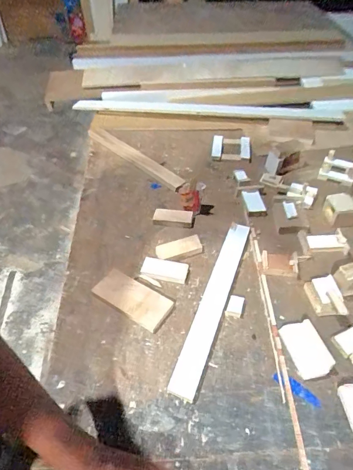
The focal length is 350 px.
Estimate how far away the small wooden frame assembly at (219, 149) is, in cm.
103.2
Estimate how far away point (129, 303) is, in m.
0.685
